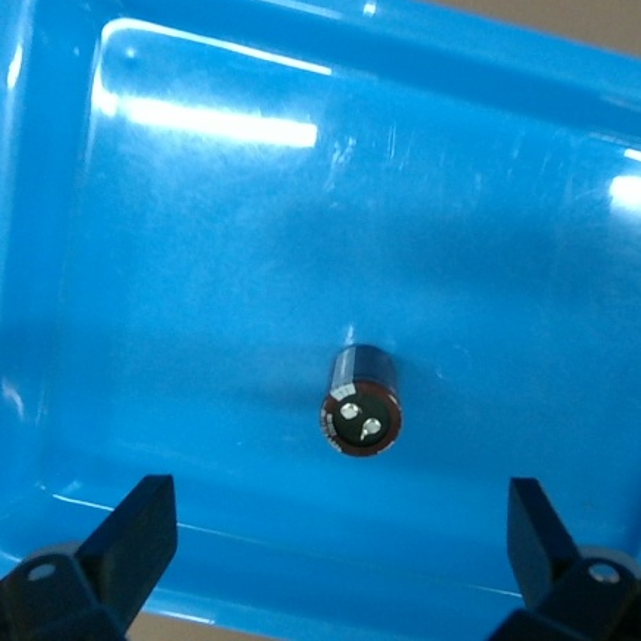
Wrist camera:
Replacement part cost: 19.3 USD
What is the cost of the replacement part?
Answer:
The replacement part costs 19.3 USD.
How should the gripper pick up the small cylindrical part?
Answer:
Grip it gently around the sides of its body and avoid bending the metal terminals on its end.
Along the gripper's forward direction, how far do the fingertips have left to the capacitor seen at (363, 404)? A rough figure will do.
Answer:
0.04 m
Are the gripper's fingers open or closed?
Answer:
The gripper's fingers are open, with a wide gap between them.
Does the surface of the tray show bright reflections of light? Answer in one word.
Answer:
Yes
